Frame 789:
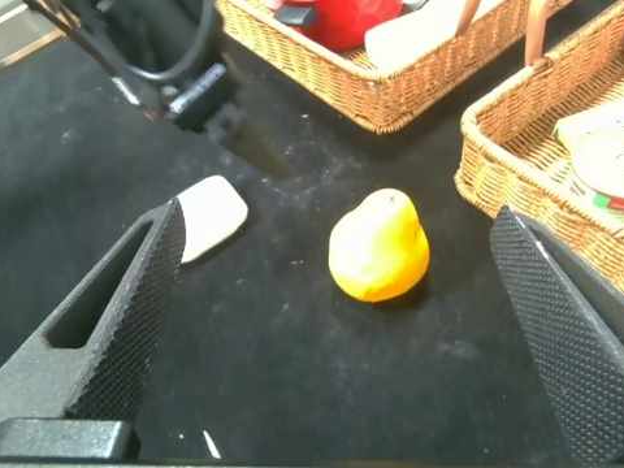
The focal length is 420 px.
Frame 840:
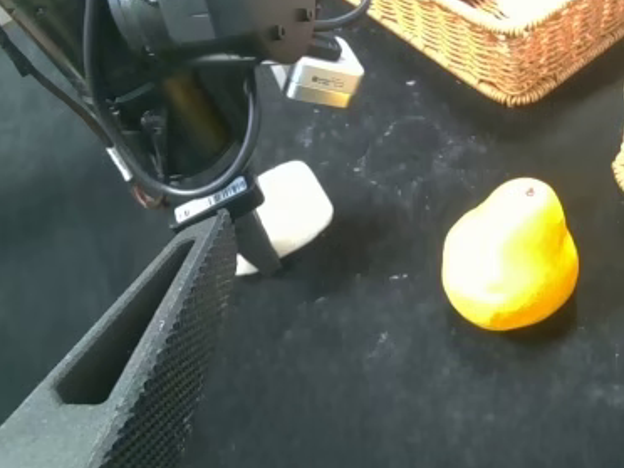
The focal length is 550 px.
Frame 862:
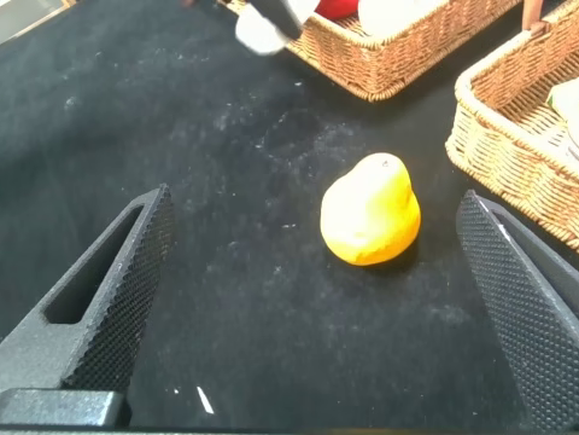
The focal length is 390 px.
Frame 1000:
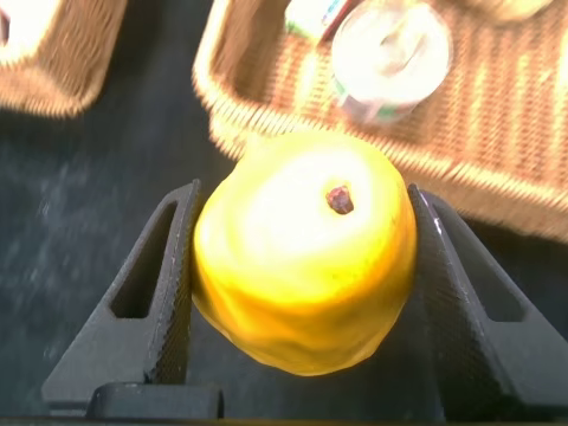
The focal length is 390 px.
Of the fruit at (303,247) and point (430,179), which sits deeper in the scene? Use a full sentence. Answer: Between the fruit at (303,247) and point (430,179), the object deeper in the scene is point (430,179).
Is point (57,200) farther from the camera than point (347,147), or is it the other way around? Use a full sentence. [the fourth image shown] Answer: Between point (57,200) and point (347,147), the greater distance from the camera belongs to point (57,200).
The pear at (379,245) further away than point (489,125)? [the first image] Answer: no
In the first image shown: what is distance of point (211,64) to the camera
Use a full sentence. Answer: The distance from the camera to point (211,64) is 25.4 centimeters.
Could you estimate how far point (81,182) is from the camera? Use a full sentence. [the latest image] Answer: Along the camera's viewing axis, point (81,182) is 24.3 centimeters out.
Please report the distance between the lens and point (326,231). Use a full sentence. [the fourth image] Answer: The distance from the camera to point (326,231) is 9.5 centimeters.
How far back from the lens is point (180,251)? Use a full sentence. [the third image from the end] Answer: The range from the camera to point (180,251) is 11.2 centimeters.
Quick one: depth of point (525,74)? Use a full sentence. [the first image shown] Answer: The photo places point (525,74) at a depth of 32.8 centimeters.
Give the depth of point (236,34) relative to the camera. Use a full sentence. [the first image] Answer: From where the picture was taken, point (236,34) is about 55.1 centimeters away.
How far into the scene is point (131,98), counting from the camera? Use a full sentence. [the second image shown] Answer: The estimated depth of point (131,98) from the camera is 27.1 centimeters.
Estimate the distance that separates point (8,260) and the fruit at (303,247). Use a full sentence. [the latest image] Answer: A straight line from point (8,260) to the fruit at (303,247) would be 22.4 centimeters long.
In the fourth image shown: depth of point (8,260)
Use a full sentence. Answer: In camera coordinates, point (8,260) has a depth of 23.1 centimeters.
